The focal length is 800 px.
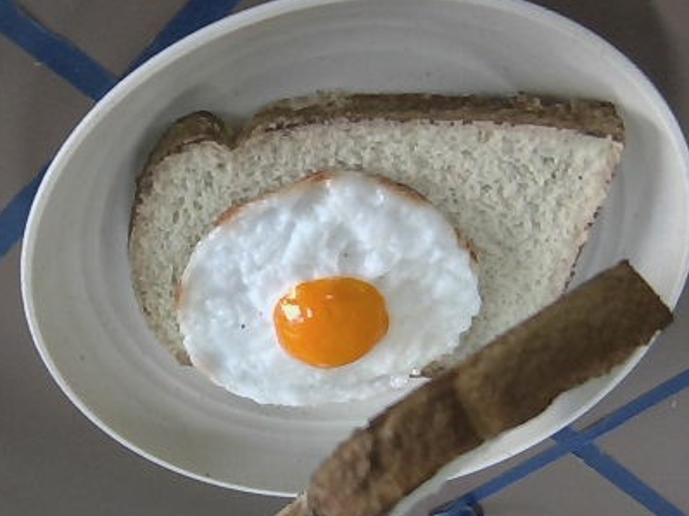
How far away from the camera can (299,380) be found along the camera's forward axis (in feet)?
0.85

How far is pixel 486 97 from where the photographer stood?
8.69 inches

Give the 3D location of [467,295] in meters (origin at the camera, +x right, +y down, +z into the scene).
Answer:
(0.037, 0.012, 0.245)

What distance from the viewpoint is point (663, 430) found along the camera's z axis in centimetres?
34.9

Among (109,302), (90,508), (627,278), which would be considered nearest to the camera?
(627,278)

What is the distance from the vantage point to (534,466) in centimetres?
35.7

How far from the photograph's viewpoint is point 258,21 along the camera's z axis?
0.18 meters

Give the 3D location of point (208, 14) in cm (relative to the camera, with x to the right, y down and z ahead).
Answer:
(-3.5, -6.3, 20.5)

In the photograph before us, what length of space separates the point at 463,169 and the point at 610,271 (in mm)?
76

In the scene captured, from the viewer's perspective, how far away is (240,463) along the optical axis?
0.30 m

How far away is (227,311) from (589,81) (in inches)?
4.74

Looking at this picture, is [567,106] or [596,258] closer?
[567,106]

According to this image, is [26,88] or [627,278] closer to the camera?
[627,278]

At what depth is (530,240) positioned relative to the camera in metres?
0.24

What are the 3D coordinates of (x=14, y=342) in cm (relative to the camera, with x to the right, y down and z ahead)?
(-11.6, 3.0, 27.3)

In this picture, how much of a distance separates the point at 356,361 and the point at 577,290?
11.2 centimetres

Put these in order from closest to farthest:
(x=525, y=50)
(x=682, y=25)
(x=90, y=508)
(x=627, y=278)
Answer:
(x=627, y=278)
(x=525, y=50)
(x=682, y=25)
(x=90, y=508)

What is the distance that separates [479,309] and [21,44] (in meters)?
0.15

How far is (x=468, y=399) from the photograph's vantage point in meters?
0.14

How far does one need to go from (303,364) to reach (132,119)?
0.10 metres

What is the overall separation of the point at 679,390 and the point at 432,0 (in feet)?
0.72

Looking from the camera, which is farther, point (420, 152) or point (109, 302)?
point (109, 302)

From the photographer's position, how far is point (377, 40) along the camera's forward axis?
0.660ft
